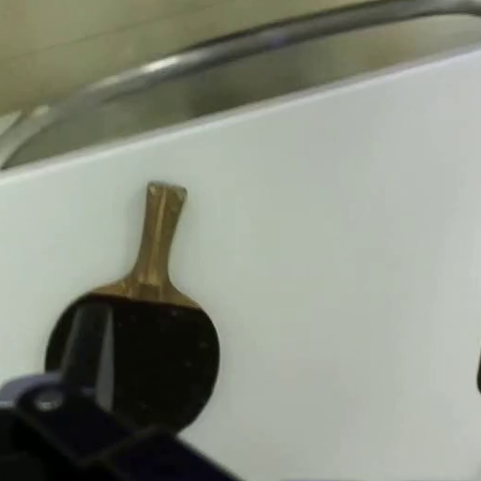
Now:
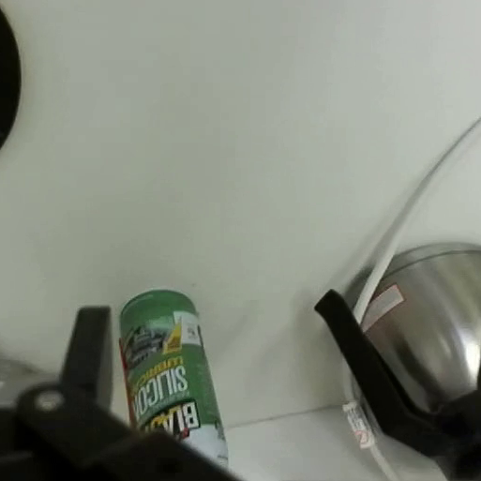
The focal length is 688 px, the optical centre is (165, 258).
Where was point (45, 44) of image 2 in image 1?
[234, 336]
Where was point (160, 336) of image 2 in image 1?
out of view
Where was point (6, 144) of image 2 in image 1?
[206, 407]
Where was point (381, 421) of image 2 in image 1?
out of view
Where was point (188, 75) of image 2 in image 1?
[332, 347]
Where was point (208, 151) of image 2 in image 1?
[350, 400]
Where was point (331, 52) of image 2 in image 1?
[432, 322]
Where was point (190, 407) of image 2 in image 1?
out of view
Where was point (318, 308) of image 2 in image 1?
out of view
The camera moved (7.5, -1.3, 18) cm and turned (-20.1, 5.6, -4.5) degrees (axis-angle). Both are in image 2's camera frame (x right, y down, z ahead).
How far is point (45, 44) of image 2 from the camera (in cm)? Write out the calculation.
Match in image 1: (234, 336)
Lens distortion: small
With the camera's turn undone = (234, 336) rotated by (20.1, -5.6, 4.5) degrees = (170, 94)
Parallax in x = 170 - 45 = 125 px
Pixels from centre = 170 - 165 = 5 px
Depth = (focal length × move right - pixels from centre × move ahead) / parallax = (688 × 7.5 - 5 × 18) / 125 = (5160 - 90) / 125 = 5070 / 125 = 40.6 cm
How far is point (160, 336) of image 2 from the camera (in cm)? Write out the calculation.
Match in image 1: out of view, so can't triangulate
Estimated depth ≈ 51.9 cm
